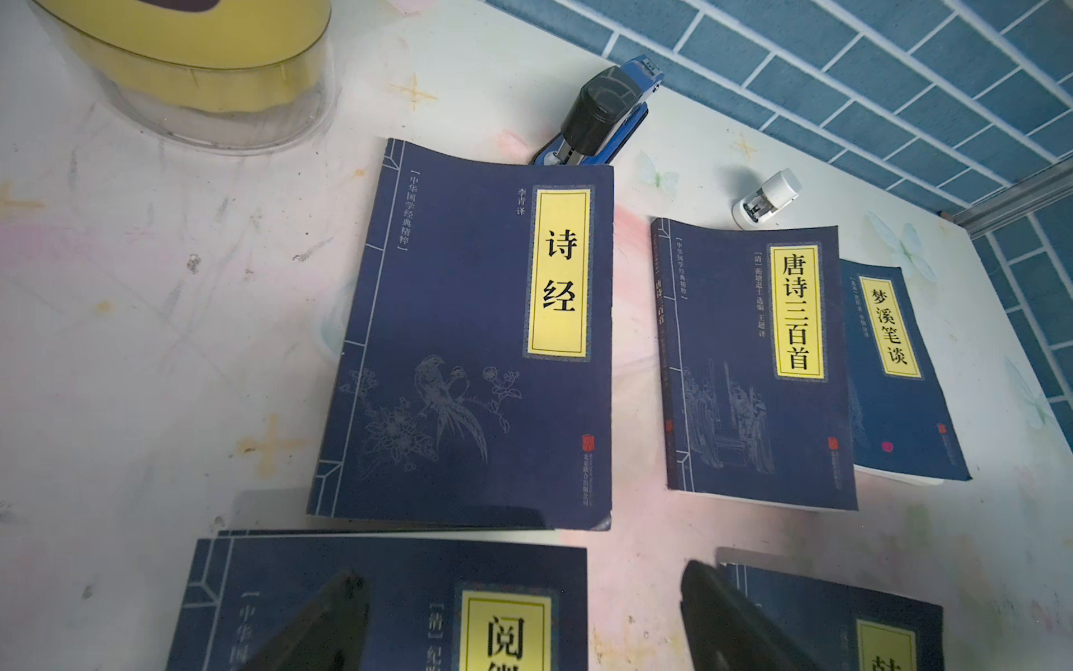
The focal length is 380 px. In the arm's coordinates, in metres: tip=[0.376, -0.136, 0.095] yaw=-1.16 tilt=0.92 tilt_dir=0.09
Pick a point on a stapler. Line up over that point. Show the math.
Stapler: pixel (604, 110)
Going straight down, the gripper lands at: (483, 559)
Gap right in the picture ≈ 0.053 m
Gap up in the picture ≈ 0.203 m
Picture right, in the arm's axes = (cos(yaw), sin(yaw)) = (cos(-1.16), sin(-1.16)) = (0.399, -0.917)
Picture up, in the arm's axes = (-sin(yaw), cos(yaw)) = (0.917, 0.399)
Move = gap right × picture right + gap up × picture up = 0.053 × (0.399, -0.917) + 0.203 × (0.917, 0.399) = (0.207, 0.032) m
Goal = tip + move = (0.376, -0.136) + (0.207, 0.032) = (0.583, -0.104) m
Length of the move = √(0.207² + 0.032²) = 0.209 m
Lined up to begin with (within 0.02 m)? 0.209 ≥ 0.02, so no
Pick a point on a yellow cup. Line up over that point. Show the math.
Yellow cup: pixel (191, 71)
Going straight down, the gripper lands at: (483, 559)
Gap right in the picture ≈ -0.122 m
Gap up in the picture ≈ 0.159 m
Picture right, in the arm's axes = (cos(yaw), sin(yaw)) = (cos(-1.16), sin(-1.16)) = (0.399, -0.917)
Picture up, in the arm's axes = (-sin(yaw), cos(yaw)) = (0.917, 0.399)
Move = gap right × picture right + gap up × picture up = -0.122 × (0.399, -0.917) + 0.159 × (0.917, 0.399) = (0.097, 0.175) m
Goal = tip + move = (0.376, -0.136) + (0.097, 0.175) = (0.473, 0.039) m
Length of the move = √(0.097² + 0.175²) = 0.200 m
Lined up to begin with (within 0.02 m)? 0.200 ≥ 0.02, so no
